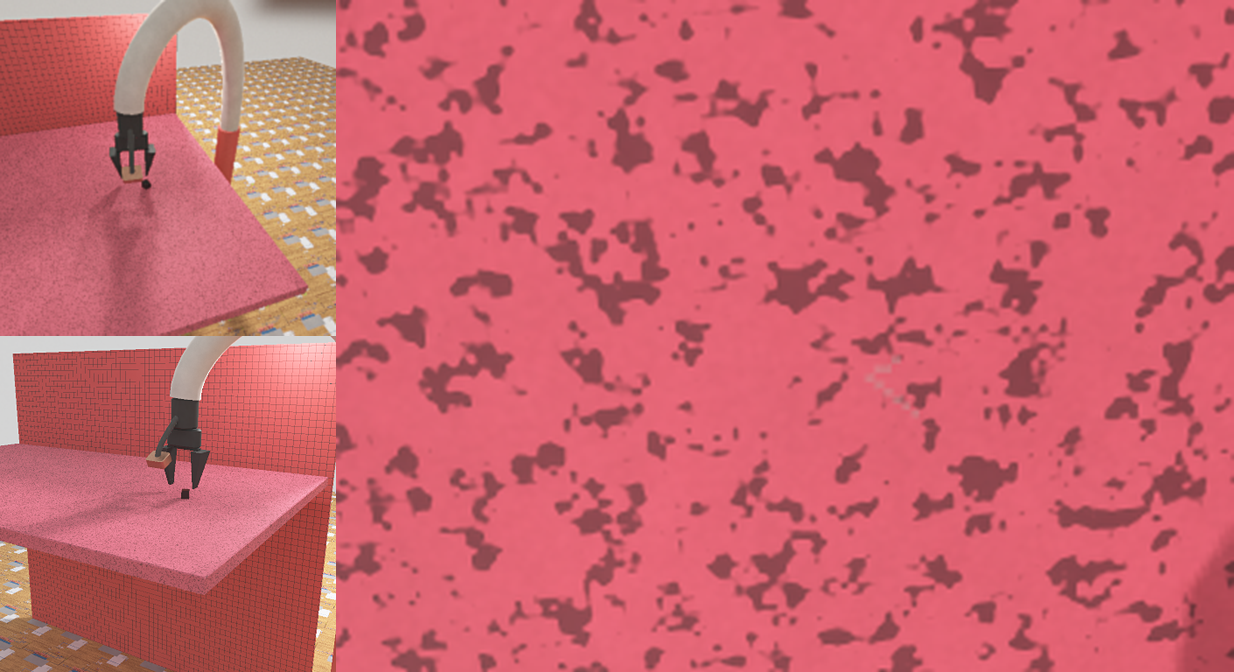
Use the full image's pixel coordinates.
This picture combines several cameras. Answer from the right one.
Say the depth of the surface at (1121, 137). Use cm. 9.5 centimeters.
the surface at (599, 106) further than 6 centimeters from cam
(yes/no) yes
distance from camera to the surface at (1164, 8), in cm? About 9.2 centimeters.
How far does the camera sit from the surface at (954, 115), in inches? I'd estimate 3.7 inches.
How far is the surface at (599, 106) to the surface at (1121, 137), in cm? About 2.9 centimeters apart.
